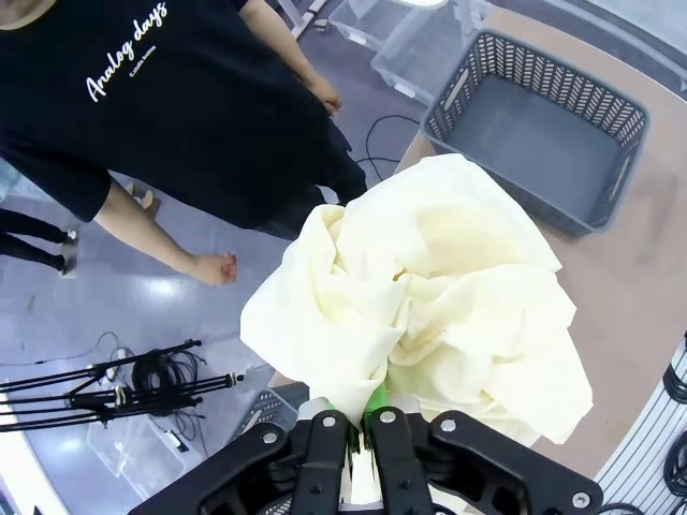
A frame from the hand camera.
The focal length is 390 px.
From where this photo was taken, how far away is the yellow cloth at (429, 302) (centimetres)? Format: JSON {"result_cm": 13.4}
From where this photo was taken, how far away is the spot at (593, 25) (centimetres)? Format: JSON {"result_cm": 132.9}
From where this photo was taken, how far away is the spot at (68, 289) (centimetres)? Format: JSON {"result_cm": 231.8}
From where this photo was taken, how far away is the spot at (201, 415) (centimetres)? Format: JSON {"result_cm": 178.8}
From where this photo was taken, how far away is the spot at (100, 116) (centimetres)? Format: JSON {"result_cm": 42.8}
